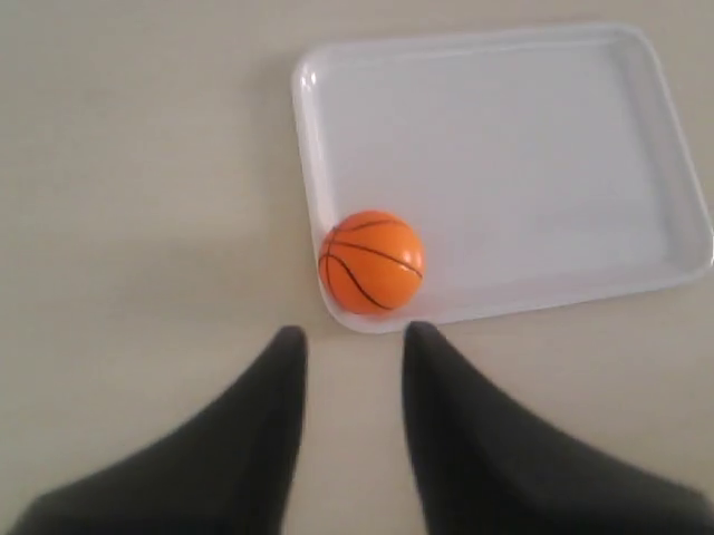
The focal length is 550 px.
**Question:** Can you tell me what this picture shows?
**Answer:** It shows a small ball patterned like a basketball resting in the corner of a white tray on a pale surface, with dark gripper fingers at the bottom edge.

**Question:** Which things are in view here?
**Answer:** I can see a small orange ball with black lines, a white tray, a pale surface and two dark gripper fingers.

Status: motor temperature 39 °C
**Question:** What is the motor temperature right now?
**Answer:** The motor temperature is 39 °C.

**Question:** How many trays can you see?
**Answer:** There is one tray.

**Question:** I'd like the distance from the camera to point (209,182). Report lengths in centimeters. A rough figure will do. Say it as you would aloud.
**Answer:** thirty-four centimetres

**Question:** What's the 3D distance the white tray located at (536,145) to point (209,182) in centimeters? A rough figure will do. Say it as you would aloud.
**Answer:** twenty-two centimetres

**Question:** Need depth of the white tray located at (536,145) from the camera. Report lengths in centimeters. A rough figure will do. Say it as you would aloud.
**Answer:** thirty-seven centimetres

